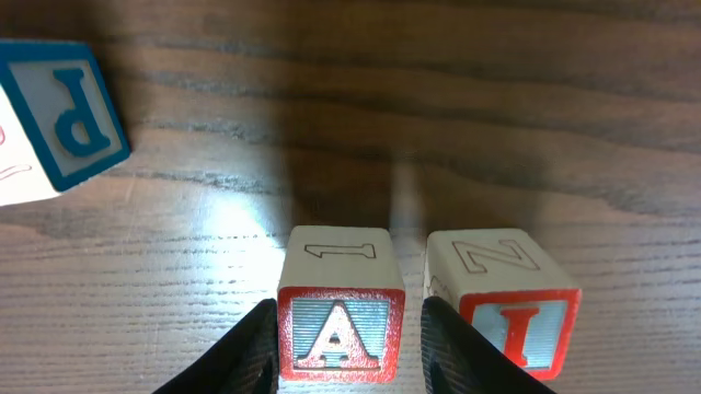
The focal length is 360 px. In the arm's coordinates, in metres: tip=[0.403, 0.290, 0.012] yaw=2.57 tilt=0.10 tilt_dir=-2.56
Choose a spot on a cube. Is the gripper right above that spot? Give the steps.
Cube: at (342, 284)
Going straight down, the gripper lands at: (346, 325)
Offset right in the picture ≈ -0.001 m
Offset up in the picture ≈ 0.016 m
Picture right, in the arm's axes = (cos(yaw), sin(yaw)) = (cos(2.57), sin(2.57)) = (-0.841, 0.541)
Picture up, in the arm's axes = (-sin(yaw), cos(yaw)) = (-0.541, -0.841)
Move = offset right · picture right + offset up · picture up = -0.001 · (-0.841, 0.541) + 0.016 · (-0.541, -0.841) = (-0.008, -0.014) m
Goal = tip + move = (0.403, 0.290) + (-0.008, -0.014) = (0.395, 0.276) m
Length of the move = √((-0.008)² + (-0.014)²) = 0.016 m
Lined up (within 0.02 m)? 0.016 < 0.02, so yes
